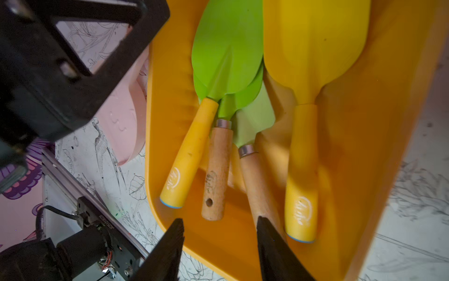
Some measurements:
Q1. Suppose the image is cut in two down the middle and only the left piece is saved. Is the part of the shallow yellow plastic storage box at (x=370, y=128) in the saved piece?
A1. no

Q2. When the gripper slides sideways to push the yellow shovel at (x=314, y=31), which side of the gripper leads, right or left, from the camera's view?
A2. right

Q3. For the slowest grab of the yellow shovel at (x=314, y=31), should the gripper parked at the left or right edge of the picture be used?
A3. left

